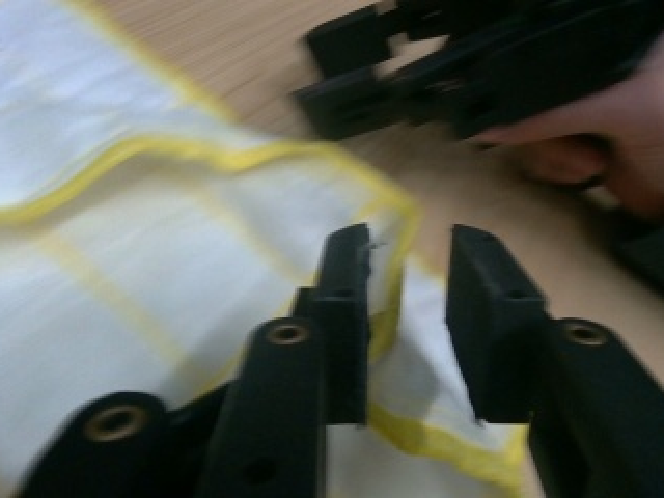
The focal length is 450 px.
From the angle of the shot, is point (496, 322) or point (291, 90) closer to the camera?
point (496, 322)

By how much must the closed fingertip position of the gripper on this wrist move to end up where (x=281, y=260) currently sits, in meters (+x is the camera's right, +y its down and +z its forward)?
(-0.037, 0.002, 0.053)

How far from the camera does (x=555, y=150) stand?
0.184 m

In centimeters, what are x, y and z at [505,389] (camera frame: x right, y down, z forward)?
(3.0, 2.4, 7.4)

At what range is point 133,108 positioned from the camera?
188 mm

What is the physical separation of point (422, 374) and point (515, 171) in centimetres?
13.9

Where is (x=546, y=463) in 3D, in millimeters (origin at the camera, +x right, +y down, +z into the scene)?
(33, 33, 67)

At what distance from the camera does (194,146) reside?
0.560ft

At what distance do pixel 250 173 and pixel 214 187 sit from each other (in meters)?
0.014

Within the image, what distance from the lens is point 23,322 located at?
13.2 centimetres

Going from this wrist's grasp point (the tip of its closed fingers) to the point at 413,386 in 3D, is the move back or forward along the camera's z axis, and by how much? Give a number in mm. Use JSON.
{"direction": "forward", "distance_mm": 33}

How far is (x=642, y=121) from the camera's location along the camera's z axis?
0.491 feet

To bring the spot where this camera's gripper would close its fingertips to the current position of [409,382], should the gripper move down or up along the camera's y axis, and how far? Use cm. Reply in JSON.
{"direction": "down", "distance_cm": 4.2}

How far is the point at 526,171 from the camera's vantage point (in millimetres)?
237

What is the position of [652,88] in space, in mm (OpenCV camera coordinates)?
(108, -54, 143)

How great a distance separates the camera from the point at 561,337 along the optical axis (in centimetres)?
6.6

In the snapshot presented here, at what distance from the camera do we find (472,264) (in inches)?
3.33

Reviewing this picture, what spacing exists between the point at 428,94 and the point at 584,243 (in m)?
0.123

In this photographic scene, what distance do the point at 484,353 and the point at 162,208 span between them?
12.7 centimetres

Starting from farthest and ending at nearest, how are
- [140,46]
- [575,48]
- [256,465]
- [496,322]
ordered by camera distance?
[140,46]
[575,48]
[496,322]
[256,465]

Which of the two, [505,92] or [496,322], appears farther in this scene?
[505,92]

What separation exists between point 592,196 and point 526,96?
5.06 inches

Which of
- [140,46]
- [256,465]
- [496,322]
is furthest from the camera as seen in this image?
[140,46]

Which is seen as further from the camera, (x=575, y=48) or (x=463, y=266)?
(x=575, y=48)

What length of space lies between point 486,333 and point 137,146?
14.0cm

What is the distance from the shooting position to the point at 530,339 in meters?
0.072

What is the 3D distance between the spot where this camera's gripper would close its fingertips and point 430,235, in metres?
0.086
